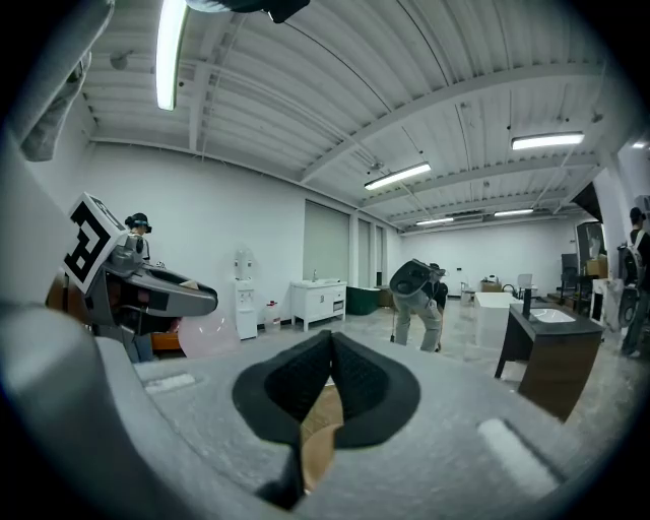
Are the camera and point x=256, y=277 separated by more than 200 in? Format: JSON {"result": false}
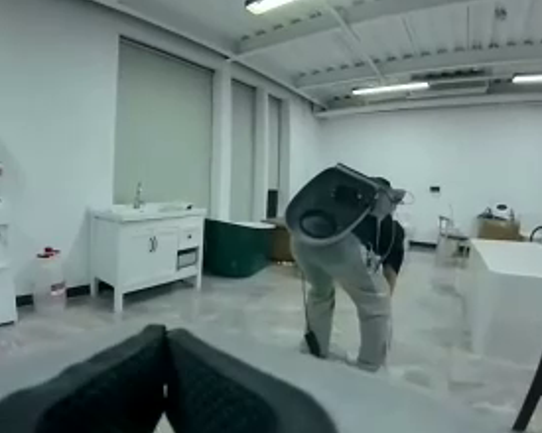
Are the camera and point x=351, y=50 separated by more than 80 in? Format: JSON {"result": true}
